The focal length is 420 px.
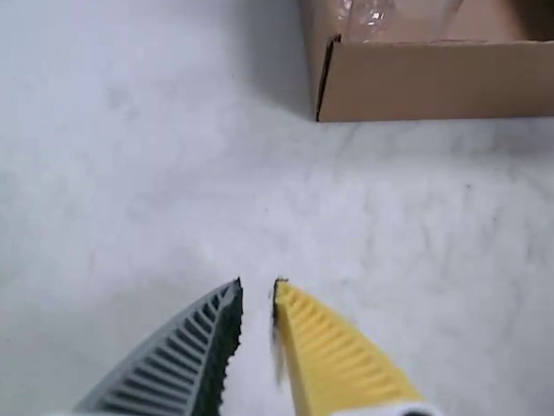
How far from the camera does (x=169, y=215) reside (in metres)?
0.217

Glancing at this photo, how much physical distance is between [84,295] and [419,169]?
0.186 m

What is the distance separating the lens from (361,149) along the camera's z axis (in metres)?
0.230

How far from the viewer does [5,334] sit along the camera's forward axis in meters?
0.192

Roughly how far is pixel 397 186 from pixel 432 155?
2.9 cm

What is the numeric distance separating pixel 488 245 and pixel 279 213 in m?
0.109

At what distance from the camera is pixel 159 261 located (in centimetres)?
20.9

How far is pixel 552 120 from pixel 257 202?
179 millimetres

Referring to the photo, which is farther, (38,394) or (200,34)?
(200,34)

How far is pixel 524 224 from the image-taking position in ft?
0.727

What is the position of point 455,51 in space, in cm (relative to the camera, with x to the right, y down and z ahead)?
(8.2, -7.1, 19.2)

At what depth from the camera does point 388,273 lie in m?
0.212

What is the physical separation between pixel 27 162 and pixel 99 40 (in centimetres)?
8.9

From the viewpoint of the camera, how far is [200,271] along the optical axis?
0.208 metres

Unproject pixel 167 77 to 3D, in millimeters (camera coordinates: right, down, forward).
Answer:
(-66, -78, 246)

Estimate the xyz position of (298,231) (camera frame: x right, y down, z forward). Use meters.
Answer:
(0.011, 0.012, 0.217)

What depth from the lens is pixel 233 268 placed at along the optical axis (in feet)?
0.688

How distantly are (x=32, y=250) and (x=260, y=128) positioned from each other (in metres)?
0.134

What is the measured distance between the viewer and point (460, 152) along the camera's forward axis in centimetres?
23.5
